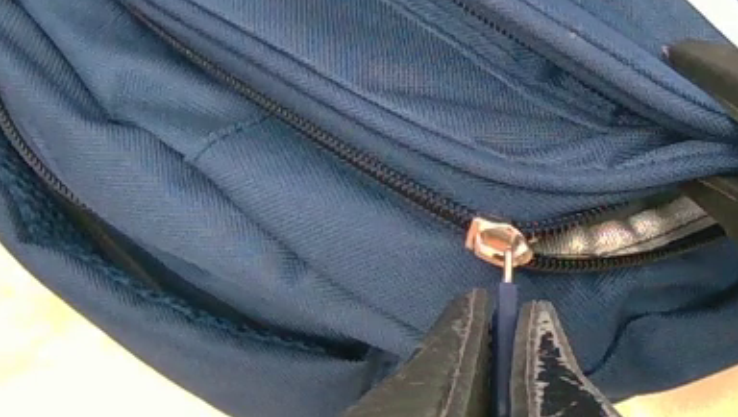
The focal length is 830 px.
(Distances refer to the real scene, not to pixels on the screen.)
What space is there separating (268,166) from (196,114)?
2.2 cm

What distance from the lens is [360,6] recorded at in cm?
18.3

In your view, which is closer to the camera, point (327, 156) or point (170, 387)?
point (327, 156)

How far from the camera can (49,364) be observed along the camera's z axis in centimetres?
28.6

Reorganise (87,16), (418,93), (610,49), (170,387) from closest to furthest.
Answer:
(610,49) → (418,93) → (87,16) → (170,387)

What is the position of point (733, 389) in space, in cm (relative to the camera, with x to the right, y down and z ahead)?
(12.5, 6.3, 27.0)

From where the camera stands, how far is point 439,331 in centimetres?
12.5

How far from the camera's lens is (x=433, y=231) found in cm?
19.0

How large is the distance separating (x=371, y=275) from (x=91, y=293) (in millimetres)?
92

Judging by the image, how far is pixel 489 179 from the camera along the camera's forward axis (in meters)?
0.17

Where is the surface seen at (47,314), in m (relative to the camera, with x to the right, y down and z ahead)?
(-0.098, 0.033, 0.288)

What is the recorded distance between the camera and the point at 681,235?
17.3 cm

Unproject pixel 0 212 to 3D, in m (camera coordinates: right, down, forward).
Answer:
(-0.097, 0.001, 0.249)

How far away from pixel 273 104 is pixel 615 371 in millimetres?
108

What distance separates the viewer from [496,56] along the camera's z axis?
174mm

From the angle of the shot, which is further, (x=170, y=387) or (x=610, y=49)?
(x=170, y=387)

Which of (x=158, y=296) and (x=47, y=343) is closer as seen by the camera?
(x=158, y=296)

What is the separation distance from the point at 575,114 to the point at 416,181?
38mm

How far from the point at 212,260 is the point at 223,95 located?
0.130 ft

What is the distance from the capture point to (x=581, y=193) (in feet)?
0.54

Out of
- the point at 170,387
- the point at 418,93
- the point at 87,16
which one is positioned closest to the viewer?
the point at 418,93

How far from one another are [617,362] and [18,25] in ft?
0.56

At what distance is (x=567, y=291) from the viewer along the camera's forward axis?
0.19 m
